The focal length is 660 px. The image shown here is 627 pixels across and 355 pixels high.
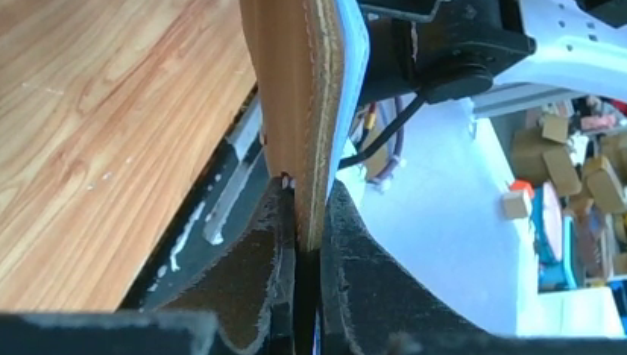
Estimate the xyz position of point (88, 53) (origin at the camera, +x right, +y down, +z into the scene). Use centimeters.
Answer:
(-10.7, -5.9, 30.8)

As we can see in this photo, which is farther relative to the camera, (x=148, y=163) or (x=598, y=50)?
(x=598, y=50)

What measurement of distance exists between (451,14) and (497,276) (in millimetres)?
458

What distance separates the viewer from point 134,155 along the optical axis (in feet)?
1.064

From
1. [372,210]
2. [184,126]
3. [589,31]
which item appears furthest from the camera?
[372,210]

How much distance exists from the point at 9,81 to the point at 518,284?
74.4 centimetres

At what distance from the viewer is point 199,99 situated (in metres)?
0.374

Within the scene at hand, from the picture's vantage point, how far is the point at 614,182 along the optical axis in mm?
4397

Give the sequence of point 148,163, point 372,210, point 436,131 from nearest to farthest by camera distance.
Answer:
1. point 148,163
2. point 372,210
3. point 436,131

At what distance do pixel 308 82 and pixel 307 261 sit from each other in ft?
0.092

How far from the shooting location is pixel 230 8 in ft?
1.365

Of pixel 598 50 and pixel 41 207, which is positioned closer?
pixel 41 207

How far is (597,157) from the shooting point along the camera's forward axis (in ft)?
15.465

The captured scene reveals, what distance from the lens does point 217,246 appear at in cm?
36.9

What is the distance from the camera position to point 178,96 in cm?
35.9

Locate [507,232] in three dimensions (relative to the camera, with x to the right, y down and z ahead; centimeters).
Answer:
(25.9, 7.2, 88.5)

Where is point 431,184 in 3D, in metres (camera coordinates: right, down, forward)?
(0.119, 0.006, 0.666)

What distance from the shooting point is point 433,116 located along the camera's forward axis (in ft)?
2.351

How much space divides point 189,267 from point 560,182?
432.6 cm

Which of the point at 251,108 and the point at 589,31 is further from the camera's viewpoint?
the point at 589,31

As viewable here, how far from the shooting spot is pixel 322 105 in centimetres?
10.2

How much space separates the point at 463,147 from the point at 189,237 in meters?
0.505

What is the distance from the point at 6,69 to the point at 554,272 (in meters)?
3.551
